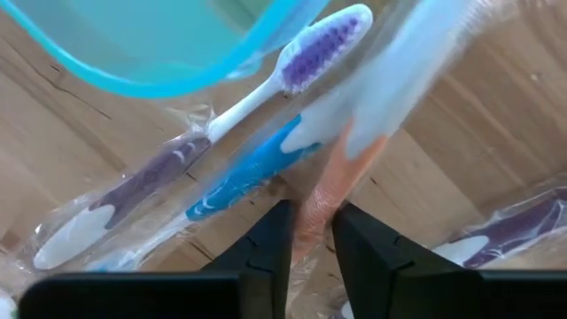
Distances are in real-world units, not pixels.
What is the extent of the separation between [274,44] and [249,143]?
0.033 m

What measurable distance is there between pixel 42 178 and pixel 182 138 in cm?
6.7

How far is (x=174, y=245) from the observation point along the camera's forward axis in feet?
0.375

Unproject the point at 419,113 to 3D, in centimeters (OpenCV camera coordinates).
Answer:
(4.0, -1.4, 8.8)

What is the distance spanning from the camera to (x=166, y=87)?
0.317 ft

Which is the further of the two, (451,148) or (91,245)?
(91,245)

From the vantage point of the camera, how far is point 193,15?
0.088 metres

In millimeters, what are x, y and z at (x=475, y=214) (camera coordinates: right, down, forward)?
(62, 19, 96)

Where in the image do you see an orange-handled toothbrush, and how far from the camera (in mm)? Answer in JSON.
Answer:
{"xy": [355, 133], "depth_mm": 91}

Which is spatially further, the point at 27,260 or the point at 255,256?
the point at 27,260

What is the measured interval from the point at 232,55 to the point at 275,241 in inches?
2.27

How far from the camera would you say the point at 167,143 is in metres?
0.102

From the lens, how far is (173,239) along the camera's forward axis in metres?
0.114

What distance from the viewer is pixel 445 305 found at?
0.042 m

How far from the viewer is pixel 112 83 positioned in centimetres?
9.9

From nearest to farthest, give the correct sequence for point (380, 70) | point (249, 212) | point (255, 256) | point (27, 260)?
point (255, 256) < point (380, 70) < point (249, 212) < point (27, 260)

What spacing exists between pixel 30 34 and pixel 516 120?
16.0 centimetres

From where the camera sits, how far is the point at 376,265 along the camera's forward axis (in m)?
0.066
